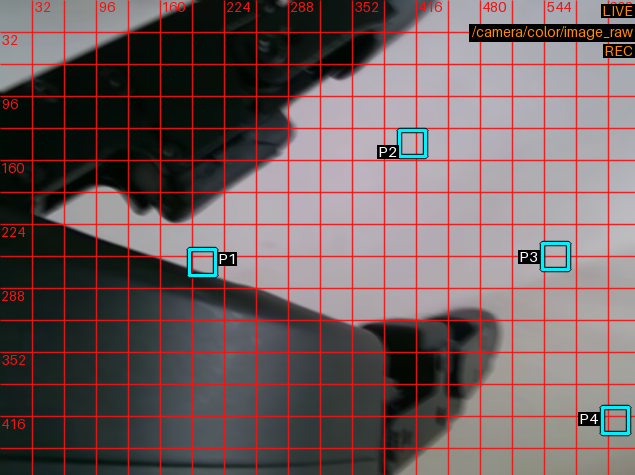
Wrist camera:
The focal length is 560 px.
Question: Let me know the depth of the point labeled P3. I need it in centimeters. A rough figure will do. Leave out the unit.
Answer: 63

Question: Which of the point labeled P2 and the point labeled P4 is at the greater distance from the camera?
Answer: point labeled P4

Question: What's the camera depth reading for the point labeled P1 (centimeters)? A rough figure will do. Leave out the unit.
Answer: 44

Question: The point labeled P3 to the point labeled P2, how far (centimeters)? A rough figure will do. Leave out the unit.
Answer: 32

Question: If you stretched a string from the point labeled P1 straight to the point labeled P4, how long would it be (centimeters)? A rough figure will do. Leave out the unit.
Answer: 59

